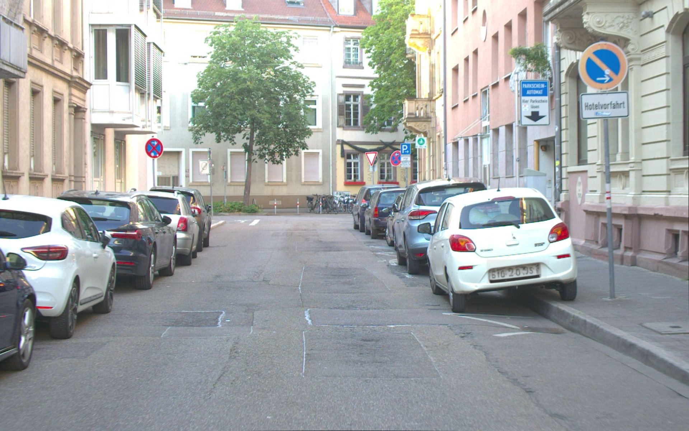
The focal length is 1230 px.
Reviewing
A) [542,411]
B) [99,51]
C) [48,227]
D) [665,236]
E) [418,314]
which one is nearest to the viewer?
[542,411]

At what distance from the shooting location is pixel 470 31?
4384 centimetres

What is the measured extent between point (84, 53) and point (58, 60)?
3.36m

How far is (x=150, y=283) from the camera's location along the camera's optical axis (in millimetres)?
19029

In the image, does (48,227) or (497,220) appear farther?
(497,220)

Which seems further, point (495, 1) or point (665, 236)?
point (495, 1)

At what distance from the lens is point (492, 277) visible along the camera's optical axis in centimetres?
1508

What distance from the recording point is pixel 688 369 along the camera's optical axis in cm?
1019

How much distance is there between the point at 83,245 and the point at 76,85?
19.6m

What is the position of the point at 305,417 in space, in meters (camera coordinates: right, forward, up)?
(-0.25, 8.39, -1.40)

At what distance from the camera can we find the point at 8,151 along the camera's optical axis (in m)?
24.8

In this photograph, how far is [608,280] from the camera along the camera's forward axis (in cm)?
1859

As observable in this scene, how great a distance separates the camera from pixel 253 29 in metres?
72.3

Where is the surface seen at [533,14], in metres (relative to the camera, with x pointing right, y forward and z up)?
(4.91, 31.53, 4.99)

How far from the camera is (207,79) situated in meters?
77.0

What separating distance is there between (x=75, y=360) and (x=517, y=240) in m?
6.04

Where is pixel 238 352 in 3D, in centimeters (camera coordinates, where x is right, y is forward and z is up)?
(-99, 1167, -134)

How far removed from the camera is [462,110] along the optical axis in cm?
4673

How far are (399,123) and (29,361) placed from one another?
67722 millimetres

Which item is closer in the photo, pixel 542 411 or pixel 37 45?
pixel 542 411

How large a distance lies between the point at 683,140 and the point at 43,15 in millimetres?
16303

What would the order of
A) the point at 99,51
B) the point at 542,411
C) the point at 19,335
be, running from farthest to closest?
1. the point at 99,51
2. the point at 19,335
3. the point at 542,411

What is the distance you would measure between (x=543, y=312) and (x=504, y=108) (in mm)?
21080
